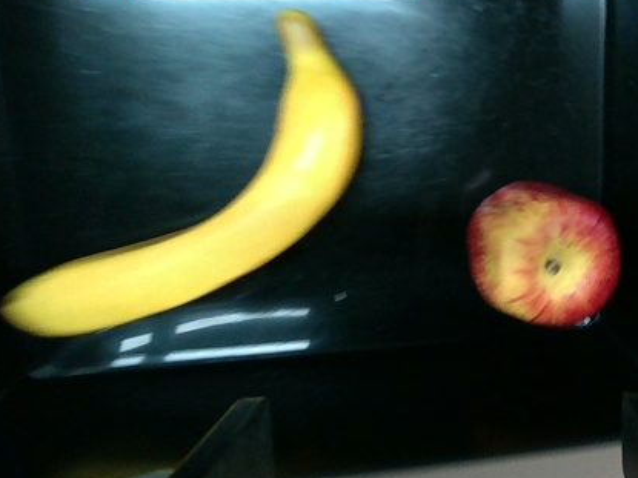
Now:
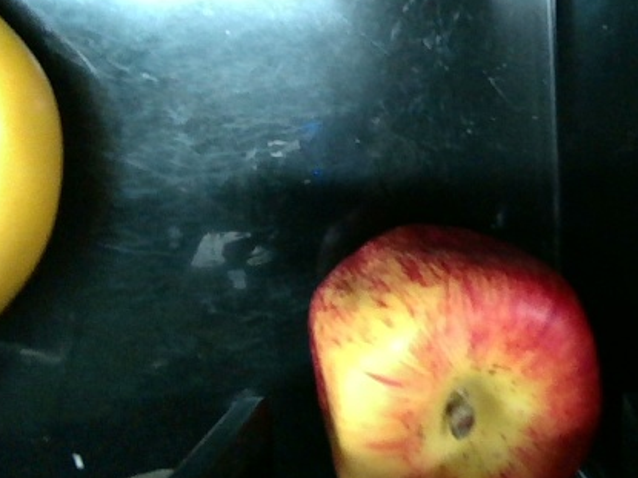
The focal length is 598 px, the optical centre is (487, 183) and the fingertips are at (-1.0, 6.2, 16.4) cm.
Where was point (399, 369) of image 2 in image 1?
[530, 237]
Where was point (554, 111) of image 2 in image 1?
[601, 125]
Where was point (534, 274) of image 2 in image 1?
[590, 203]
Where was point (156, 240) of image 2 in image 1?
[388, 180]
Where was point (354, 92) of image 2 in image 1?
[493, 109]
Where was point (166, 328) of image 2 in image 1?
[389, 226]
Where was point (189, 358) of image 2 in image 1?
[400, 244]
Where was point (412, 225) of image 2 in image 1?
[524, 180]
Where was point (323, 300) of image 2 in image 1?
[484, 212]
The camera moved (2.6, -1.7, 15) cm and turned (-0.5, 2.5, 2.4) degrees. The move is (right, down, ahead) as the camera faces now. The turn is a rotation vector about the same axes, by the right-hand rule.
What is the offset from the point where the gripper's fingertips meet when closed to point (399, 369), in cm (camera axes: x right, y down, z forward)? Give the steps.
Match in image 1: (530, 237)
Lens distortion: small
Without the rotation = (530, 237) rotated by (0.5, -2.5, -2.4) degrees = (506, 230)
Parallax in y = 230 - 369 = -139 px
Pixels from centre = 230 - 183 = 47 px
Depth = (focal length * move down - pixels from centre * move ahead) / parallax = (598 * (-1.7) - 47 * 15) / (-139) = (-1016.6 - 705) / (-139) = -1721.6 / (-139) = 12.4 cm
Right of the camera = (x - centre x) * depth / focal length = (399 - 487) * 12.4 / 598 = -1.8 cm
Down from the camera = (y - centre y) * depth / focal length = (369 - 183) * 12.4 / 598 = 3.9 cm
Offset = (right, down, depth) - fingertips = (-1.8, 3.9, 12.4) - (-1.0, 6.2, 16.4) = (-0.8, -2.3, -4.0) cm
Between the fingers? no
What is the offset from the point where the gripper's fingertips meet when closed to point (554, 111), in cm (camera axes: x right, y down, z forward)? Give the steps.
Match in image 1: (601, 125)
Lens distortion: small, but the shift is too small to rely on once the turn is undone
Depth by eye: about 18.8 cm
Right of the camera = (x - centre x) * depth / focal length = (554 - 487) * 18.8 / 598 = 2.1 cm
Down from the camera = (y - centre y) * depth / focal length = (111 - 183) * 18.8 / 598 = -2.3 cm
Offset = (right, down, depth) - fingertips = (2.1, -2.3, 18.8) - (-1.0, 6.2, 16.4) = (3.1, -8.5, 2.4) cm
Between the fingers? no
